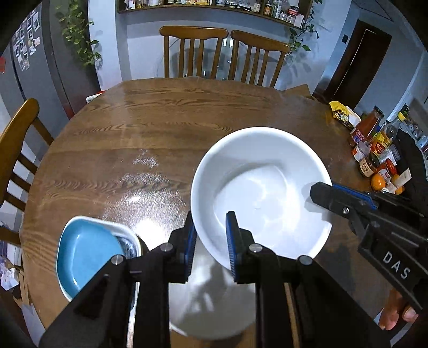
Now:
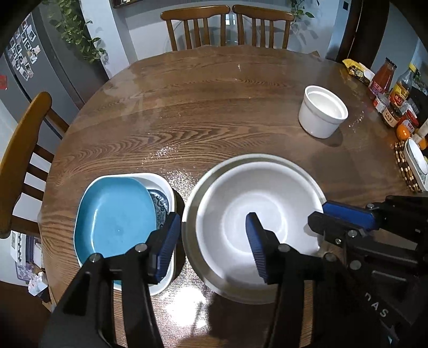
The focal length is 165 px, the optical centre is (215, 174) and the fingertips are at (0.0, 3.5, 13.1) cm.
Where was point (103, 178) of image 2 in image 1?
[80, 218]
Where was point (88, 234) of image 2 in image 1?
[68, 267]
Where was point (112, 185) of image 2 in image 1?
[88, 226]
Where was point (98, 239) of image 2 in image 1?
[77, 272]
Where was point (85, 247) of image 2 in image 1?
[66, 277]
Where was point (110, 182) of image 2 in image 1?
[87, 224]
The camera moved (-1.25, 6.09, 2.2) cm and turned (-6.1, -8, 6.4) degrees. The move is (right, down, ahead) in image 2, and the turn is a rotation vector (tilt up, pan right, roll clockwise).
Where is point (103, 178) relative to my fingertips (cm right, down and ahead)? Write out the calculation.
Same point in image 1: (80, 218)
Lens distortion: too large to triangulate
Depth by eye ≈ 18.4 cm
Right of the camera ≈ -15.0 cm
Down from the camera ≈ 0.4 cm
From the fingertips = (right, down, depth) - fingertips = (-15.0, 0.4, 18.4) - (0.0, 3.5, 13.1) = (-15.0, -3.1, 5.3) cm
Is that point where the fingertips would close? no
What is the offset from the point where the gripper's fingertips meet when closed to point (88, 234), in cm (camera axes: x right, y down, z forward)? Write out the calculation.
Same point in image 1: (68, 267)
Lens distortion: too large to triangulate
Depth by eye ≈ 16.2 cm
Right of the camera ≈ -17.0 cm
Down from the camera ≈ 8.0 cm
From the fingertips = (right, down, depth) - fingertips = (-17.0, 8.0, 16.2) - (0.0, 3.5, 13.1) = (-17.0, 4.5, 3.1) cm
Is that point where the fingertips would close? no
